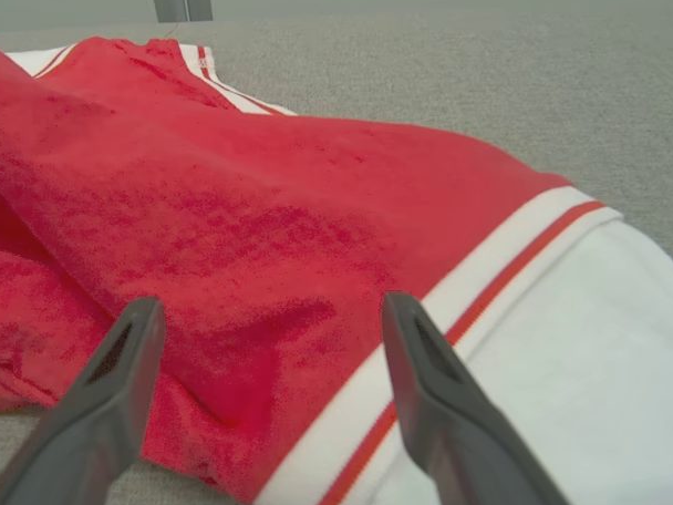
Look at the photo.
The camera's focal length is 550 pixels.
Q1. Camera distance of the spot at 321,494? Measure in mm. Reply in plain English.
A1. About 117 millimeters from the camera.

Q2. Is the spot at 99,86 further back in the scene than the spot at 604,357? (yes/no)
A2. Yes.

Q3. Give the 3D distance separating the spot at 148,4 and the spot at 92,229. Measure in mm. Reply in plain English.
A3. Close to 652 millimeters.

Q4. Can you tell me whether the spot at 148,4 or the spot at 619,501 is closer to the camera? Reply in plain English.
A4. The spot at 619,501 sits closer.

